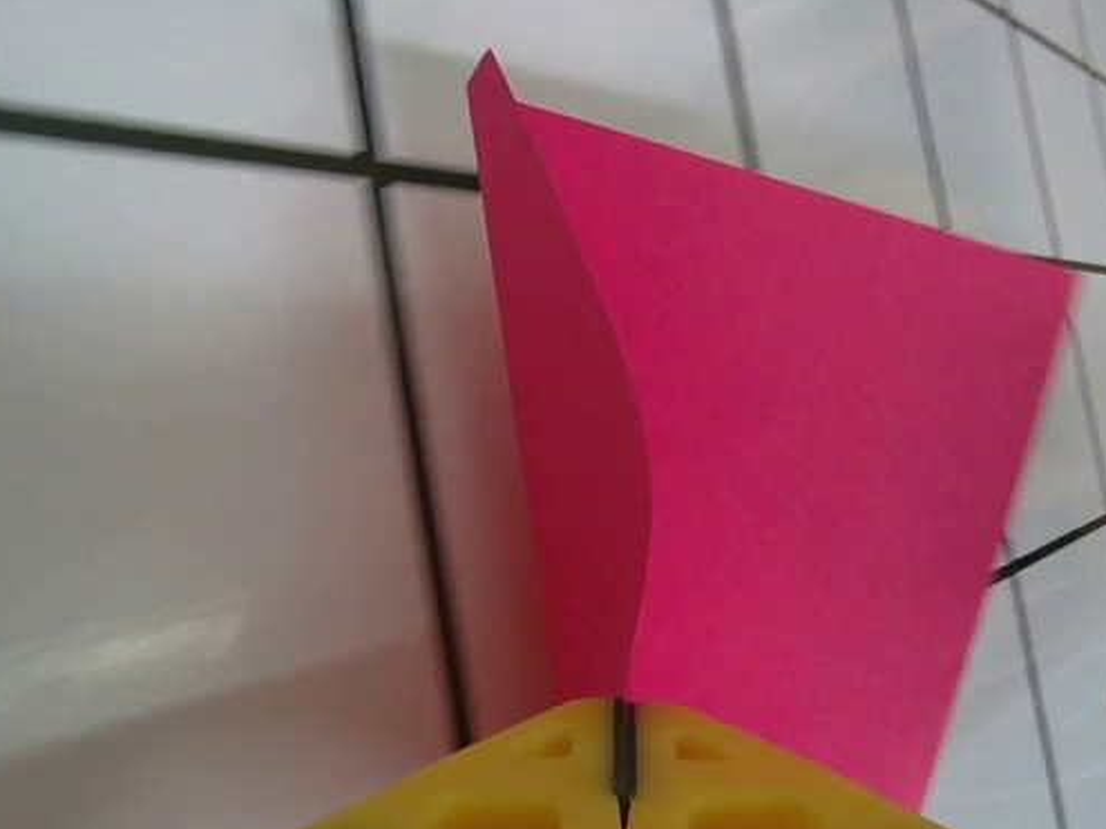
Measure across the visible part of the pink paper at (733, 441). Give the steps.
Real size ≈ 6.9 cm
Edges: (509, 372), (1002, 524)
Size in the image = √((1002 − 509)² + (524 − 372)²) = 516 px
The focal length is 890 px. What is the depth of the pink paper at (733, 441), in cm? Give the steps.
Distance = focal length × real size / size in the image = 890 × 6.9 / 516 = 11.9 cm
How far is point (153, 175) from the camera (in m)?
0.110
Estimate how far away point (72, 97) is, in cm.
10.4
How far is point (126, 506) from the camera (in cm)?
10.2
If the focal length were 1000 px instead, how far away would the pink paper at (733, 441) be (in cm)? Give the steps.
Distance = focal length × real size / size in the image = 1000 × 6.9 / 516 = 13.4 cm
